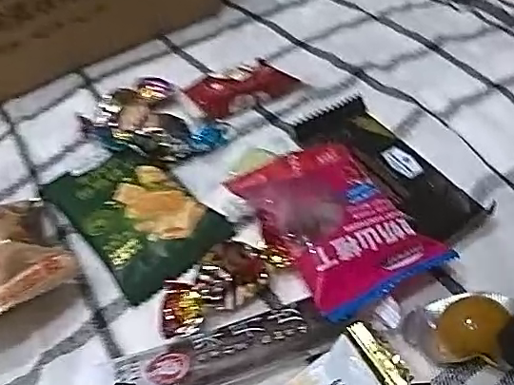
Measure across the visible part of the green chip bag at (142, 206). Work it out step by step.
True size ≈ 4.7 cm
Edge pixels: (93, 247), (176, 179)
Apparent size = sqrt((176 - 93)^2 + (247 - 179)^2) = 107 px
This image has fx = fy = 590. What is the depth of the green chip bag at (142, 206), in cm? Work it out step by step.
Distance = focal length * true size / apparent size = 590 * 4.7 / 107 = 25.9 cm
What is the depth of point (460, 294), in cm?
20.3
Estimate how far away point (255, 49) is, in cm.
34.5
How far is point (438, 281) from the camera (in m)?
0.216
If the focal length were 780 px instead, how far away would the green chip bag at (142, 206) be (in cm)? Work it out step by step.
Distance = focal length * true size / apparent size = 780 * 4.7 / 107 = 34.3 cm
